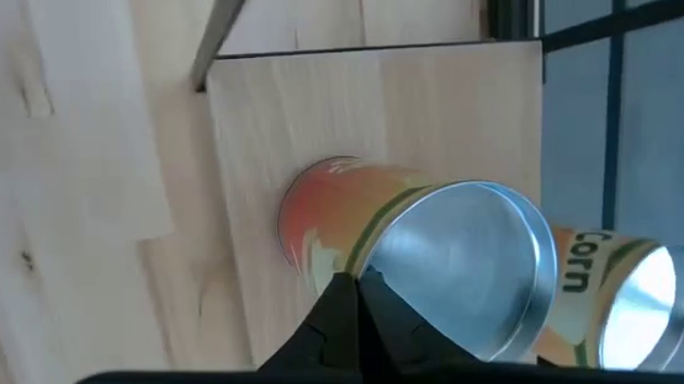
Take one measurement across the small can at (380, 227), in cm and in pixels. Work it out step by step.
Actual size: about 11.0 cm
Opposite edges: (287, 191), (552, 295)
Apparent size = sqrt((552 - 287)^2 + (295 - 191)^2) = 285 px
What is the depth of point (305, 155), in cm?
18.4
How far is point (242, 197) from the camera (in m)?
0.181
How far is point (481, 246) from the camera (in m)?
0.132
